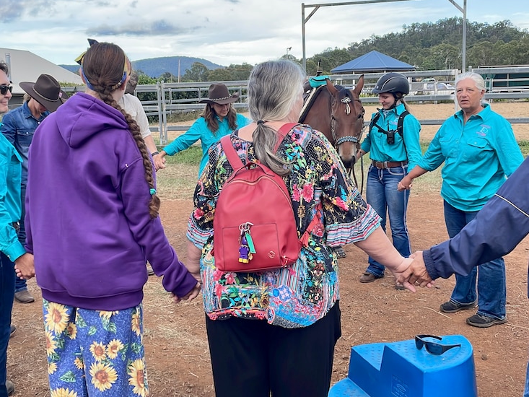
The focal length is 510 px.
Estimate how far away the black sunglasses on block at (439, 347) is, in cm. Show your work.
Endpoints: (419, 334), (459, 347)
Real span ≈ 20.4 cm
Apparent span = √((459 - 419)² + (347 - 334)²) = 42 px
Depth = focal length · real span / apparent span = 510 · 20.4 / 42 = 247.7 cm
